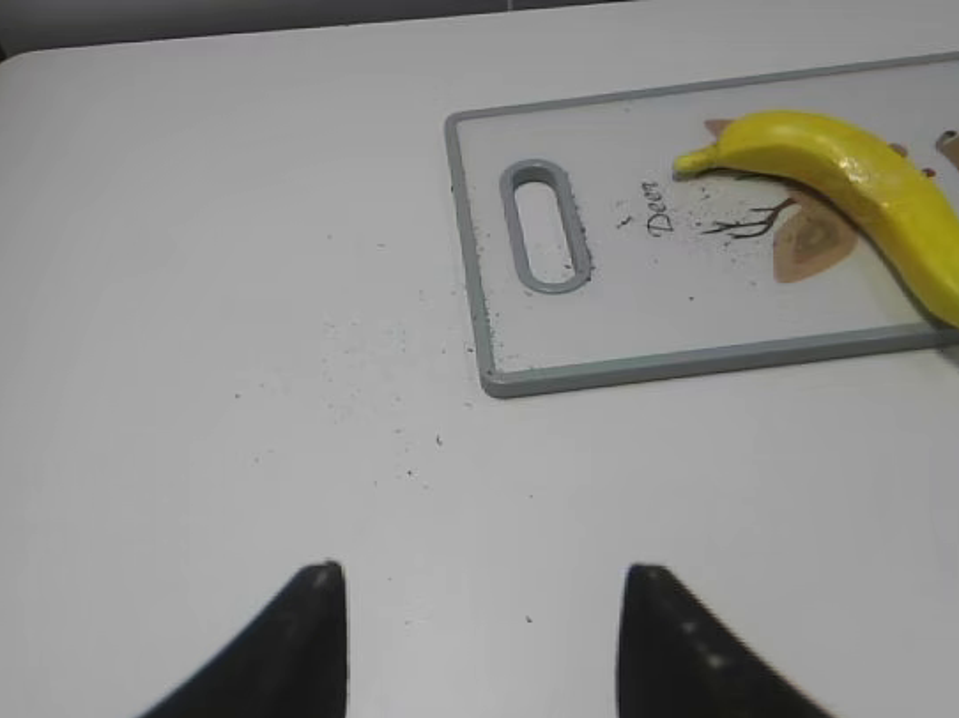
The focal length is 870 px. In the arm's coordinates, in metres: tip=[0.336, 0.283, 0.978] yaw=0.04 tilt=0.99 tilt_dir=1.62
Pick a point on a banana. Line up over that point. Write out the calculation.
Banana: at (896, 204)
Going straight down, the gripper lands: below the image
Gap right in the image ≈ 0.208 m
Gap up in the image ≈ 0.294 m
Image right, in the arm's axes = (cos(yaw), sin(yaw)) = (cos(0.04), sin(0.04)) = (0.999, 0.040)
Image up, in the arm's axes = (-sin(yaw), cos(yaw)) = (-0.040, 0.999)
Move = gap right * image right + gap up * image up = 0.208 * (0.999, 0.040) + 0.294 * (-0.040, 0.999) = (0.196, 0.302) m
Target = tip + move = (0.336, 0.283) + (0.196, 0.302) = (0.532, 0.585) m
Length of the move = sqrt(0.196^2 + 0.302^2) = 0.360 m
Already lined up (within 0.02 m)? 0.360 >= 0.02, so no
